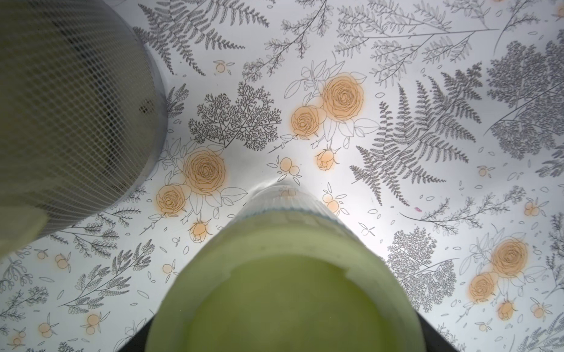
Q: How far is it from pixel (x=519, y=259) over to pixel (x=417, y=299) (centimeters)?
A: 11.6 cm
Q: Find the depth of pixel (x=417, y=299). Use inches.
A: 8.6 in
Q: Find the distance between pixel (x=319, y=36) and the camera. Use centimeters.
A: 18.7 cm
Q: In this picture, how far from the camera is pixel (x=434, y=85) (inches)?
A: 7.7 in
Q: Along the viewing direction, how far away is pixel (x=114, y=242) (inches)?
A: 7.9 in
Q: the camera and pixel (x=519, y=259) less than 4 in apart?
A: No
